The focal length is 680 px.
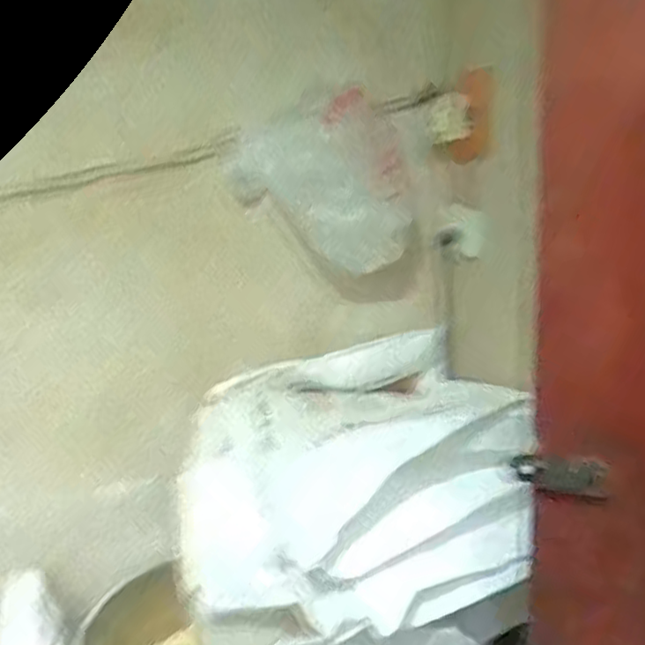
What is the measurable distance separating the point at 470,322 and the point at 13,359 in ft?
3.05

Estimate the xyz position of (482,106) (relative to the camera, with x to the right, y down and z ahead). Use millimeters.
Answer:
(251, -340, 1068)

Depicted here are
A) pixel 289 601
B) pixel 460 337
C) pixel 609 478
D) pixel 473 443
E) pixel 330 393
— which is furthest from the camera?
pixel 460 337

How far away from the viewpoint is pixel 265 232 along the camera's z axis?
127.4 cm

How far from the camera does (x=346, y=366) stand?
1.37 metres

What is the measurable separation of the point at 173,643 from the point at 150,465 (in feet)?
1.35

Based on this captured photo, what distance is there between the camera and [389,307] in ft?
4.57

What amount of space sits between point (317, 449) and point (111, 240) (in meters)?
0.57

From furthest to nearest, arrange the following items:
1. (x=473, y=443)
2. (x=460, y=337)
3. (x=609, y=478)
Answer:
1. (x=460, y=337)
2. (x=473, y=443)
3. (x=609, y=478)

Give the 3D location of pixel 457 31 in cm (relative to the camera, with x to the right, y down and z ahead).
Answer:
(21.2, -45.6, 106.3)

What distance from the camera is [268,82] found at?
1159mm

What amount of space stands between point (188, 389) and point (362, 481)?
49.4 cm

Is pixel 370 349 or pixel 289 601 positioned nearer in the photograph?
pixel 289 601

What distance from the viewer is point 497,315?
1.45 m

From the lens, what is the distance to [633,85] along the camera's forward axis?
44.1 cm

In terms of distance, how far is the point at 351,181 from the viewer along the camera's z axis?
3.743ft

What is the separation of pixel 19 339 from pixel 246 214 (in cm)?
50.3

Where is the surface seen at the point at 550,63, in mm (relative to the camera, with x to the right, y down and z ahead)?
(187, -213, 558)

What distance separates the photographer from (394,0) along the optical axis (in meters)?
1.20

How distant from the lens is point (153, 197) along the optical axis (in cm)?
123.3

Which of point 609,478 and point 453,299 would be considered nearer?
point 609,478

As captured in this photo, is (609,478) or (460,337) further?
(460,337)

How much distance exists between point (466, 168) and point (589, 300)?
2.416 ft
